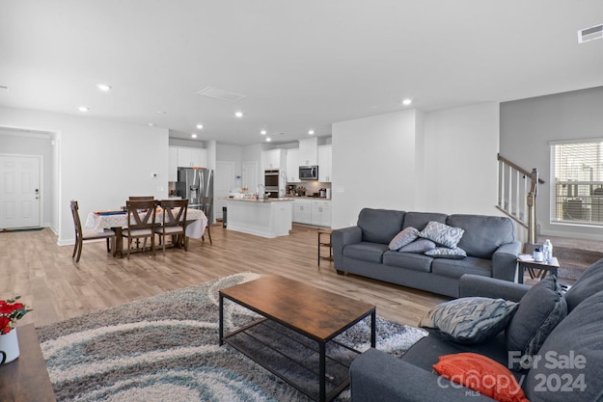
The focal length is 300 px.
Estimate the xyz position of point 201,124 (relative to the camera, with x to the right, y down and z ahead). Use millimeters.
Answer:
(-2365, -1793, 7153)

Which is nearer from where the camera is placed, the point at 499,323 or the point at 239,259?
the point at 499,323

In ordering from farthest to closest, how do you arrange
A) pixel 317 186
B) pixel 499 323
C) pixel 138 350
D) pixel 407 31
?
1. pixel 317 186
2. pixel 407 31
3. pixel 138 350
4. pixel 499 323

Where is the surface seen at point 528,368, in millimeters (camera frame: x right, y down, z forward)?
(966, 716, 1306)

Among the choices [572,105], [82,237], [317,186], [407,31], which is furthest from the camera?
[317,186]

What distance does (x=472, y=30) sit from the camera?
2860 mm

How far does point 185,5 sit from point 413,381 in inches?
115

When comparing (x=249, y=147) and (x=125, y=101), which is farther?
(x=249, y=147)

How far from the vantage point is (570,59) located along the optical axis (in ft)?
11.5

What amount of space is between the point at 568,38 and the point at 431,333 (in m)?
3.30

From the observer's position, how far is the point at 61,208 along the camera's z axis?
247 inches

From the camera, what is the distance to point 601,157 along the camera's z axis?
18.6 ft

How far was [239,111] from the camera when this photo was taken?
5.90 metres

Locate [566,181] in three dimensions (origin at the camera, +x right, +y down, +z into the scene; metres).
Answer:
(5.22, -0.38, 6.05)

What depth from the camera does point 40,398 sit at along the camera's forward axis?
47.2 inches

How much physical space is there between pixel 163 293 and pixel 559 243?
17.7ft

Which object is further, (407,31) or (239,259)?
(239,259)

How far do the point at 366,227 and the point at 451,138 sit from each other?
2.77 metres

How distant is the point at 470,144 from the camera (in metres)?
5.51

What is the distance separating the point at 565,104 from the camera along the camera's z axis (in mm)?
5933

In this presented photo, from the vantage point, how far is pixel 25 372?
53.0 inches

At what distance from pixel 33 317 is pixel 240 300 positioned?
7.17 feet

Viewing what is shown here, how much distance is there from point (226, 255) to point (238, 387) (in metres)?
3.55
